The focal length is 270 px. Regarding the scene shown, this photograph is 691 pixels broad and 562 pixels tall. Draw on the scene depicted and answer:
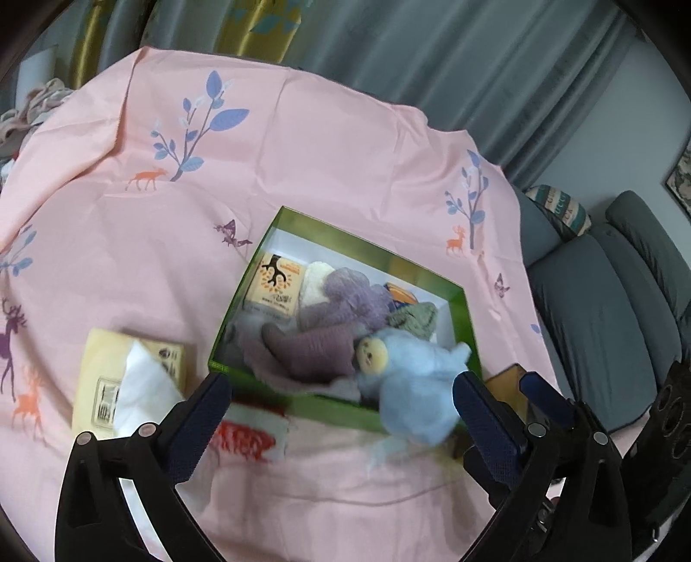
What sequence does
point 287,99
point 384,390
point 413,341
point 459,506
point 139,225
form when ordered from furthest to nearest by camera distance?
point 287,99 > point 139,225 > point 459,506 > point 413,341 > point 384,390

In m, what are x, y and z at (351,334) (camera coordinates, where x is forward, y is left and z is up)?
(0.190, -0.006, -0.028)

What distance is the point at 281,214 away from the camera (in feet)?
0.942

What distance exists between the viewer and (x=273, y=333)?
21.4cm

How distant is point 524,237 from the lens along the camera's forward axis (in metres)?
0.744

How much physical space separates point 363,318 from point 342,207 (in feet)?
0.856

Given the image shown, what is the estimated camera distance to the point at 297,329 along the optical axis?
25.5cm

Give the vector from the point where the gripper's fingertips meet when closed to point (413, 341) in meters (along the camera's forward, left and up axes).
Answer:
(0.061, -0.053, 0.001)

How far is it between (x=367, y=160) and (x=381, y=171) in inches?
1.42

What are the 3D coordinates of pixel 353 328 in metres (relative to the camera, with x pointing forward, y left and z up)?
(0.194, -0.008, -0.024)

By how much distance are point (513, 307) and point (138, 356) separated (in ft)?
2.230

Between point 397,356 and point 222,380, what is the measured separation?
0.400 ft

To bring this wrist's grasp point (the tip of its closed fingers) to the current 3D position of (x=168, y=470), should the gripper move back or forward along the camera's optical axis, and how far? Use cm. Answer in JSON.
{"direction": "back", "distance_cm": 8.0}

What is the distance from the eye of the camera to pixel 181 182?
315 mm

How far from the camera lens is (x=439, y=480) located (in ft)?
0.757

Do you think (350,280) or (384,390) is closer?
(384,390)

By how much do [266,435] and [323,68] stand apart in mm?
888

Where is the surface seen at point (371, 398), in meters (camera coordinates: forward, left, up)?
(0.186, -0.021, -0.076)

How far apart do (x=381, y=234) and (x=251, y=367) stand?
353mm

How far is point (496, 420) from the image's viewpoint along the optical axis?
69 mm

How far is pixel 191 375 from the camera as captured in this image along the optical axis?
201 mm

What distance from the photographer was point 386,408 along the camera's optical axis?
164mm

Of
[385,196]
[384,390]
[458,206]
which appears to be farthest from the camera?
[458,206]

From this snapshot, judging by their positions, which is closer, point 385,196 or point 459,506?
point 459,506

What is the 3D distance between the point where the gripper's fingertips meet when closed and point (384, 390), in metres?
0.057

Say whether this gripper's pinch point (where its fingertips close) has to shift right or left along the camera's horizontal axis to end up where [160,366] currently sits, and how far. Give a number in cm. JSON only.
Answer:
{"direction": "left", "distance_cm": 12.6}

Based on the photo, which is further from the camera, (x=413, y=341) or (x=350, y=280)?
(x=350, y=280)
